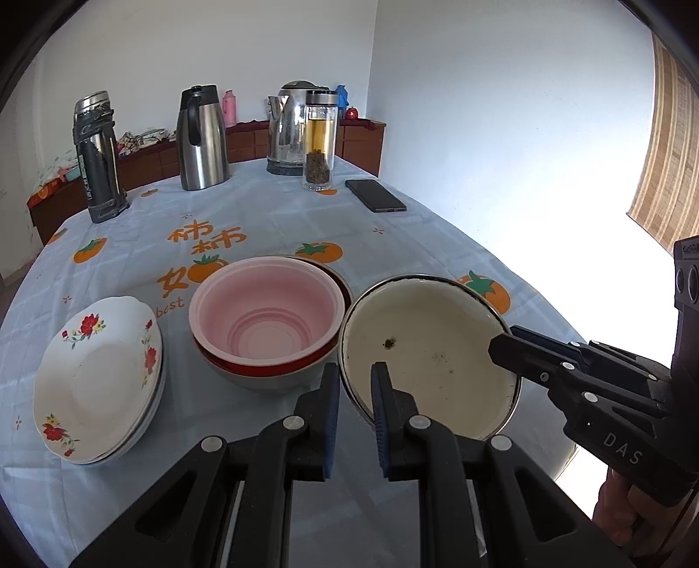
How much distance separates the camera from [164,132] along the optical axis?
5.180 feet

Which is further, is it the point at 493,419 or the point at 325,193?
the point at 325,193

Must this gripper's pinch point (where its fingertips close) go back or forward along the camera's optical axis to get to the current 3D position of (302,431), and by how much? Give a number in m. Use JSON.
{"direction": "back", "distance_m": 0.056}

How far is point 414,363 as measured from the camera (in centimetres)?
16.4

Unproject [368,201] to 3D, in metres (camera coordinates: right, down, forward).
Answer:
(0.031, -0.190, 0.487)

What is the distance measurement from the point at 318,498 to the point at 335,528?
0.03 meters

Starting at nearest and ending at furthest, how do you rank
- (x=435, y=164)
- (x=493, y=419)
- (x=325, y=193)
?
1. (x=493, y=419)
2. (x=325, y=193)
3. (x=435, y=164)

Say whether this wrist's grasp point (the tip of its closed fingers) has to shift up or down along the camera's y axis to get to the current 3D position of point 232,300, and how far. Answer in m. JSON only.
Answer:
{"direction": "up", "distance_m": 0.036}

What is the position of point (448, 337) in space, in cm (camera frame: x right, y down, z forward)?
(6.2, 2.3, 16.5)

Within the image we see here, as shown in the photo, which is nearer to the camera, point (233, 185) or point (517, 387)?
point (517, 387)

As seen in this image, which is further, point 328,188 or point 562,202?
point 562,202

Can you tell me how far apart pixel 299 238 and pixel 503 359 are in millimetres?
320

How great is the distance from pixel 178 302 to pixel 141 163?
222.7 cm

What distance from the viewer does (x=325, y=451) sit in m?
0.07

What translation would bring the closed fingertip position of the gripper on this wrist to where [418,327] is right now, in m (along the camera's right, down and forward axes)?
(0.043, -0.018, 0.039)

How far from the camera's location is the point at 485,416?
0.13m

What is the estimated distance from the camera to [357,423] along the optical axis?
0.19 metres

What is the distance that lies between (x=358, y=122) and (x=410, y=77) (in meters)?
0.66

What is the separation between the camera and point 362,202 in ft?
1.62

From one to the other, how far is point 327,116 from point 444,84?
1.69 m

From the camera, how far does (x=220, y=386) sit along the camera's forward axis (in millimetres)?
201

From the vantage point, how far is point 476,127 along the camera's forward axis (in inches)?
51.99

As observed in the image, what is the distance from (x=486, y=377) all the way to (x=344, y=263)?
239mm

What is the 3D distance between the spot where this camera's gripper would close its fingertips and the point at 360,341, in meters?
0.02

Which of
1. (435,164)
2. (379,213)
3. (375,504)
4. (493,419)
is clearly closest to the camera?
(493,419)

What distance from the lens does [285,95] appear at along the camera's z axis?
48.4 cm

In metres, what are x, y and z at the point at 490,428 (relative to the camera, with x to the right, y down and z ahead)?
(0.073, 0.068, 0.117)
